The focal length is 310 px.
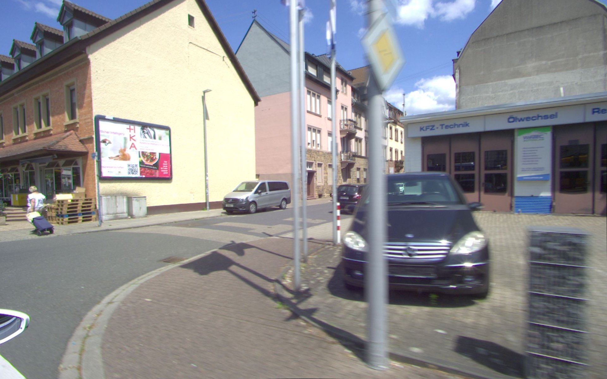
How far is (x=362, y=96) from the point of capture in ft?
7.84

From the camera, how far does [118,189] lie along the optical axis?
14.9 m

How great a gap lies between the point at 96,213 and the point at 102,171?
1825 mm

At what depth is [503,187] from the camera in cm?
1229

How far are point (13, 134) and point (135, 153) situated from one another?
36.0ft

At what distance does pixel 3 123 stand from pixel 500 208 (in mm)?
30032

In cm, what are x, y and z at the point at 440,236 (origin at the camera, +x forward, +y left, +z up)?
(343, -151, -44)

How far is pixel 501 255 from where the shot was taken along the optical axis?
5736mm

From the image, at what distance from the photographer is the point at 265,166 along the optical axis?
104 feet

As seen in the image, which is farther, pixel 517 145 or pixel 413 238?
pixel 517 145

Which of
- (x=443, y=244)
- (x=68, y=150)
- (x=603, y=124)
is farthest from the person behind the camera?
(x=68, y=150)

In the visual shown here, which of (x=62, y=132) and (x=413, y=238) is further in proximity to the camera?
(x=62, y=132)

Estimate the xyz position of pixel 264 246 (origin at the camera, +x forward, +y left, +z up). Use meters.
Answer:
(7.86, 1.00, -1.24)

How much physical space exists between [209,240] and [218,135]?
12557 mm

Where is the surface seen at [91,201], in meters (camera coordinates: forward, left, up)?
(14.12, 9.69, -0.27)

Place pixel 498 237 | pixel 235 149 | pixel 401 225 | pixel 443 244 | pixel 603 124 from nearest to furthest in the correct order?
pixel 443 244 → pixel 401 225 → pixel 498 237 → pixel 603 124 → pixel 235 149

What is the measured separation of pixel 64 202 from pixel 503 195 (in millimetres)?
18016

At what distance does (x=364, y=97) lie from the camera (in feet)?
7.83

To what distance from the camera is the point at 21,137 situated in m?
19.0

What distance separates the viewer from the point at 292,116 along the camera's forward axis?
3926mm

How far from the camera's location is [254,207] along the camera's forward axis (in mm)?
17794

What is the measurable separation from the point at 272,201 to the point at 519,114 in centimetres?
1311

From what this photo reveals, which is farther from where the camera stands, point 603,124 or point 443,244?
point 603,124
